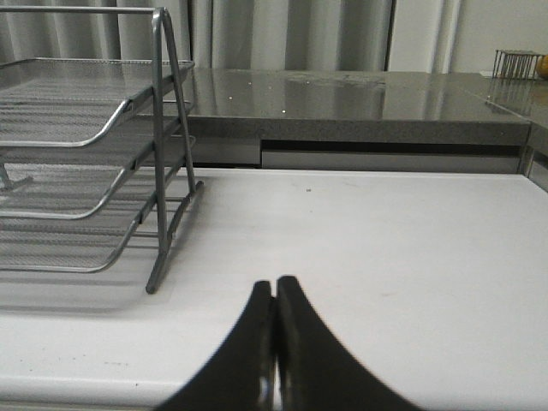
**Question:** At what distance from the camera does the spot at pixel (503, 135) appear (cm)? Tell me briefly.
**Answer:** Estimated at 71.8 cm.

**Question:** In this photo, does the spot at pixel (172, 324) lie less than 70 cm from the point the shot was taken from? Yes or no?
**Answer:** Yes

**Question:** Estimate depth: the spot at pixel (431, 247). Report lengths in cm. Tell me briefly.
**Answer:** Estimated at 52.8 cm.

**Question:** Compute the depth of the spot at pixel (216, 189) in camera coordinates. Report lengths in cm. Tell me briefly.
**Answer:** 67.9 cm or so.

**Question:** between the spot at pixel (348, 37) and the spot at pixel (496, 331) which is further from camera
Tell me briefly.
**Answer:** The farther one is the spot at pixel (348, 37).

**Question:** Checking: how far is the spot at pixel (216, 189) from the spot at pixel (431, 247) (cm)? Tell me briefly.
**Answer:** Best guess: 33.4 cm.

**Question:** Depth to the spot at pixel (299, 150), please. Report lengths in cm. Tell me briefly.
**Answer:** Roughly 75.3 cm.

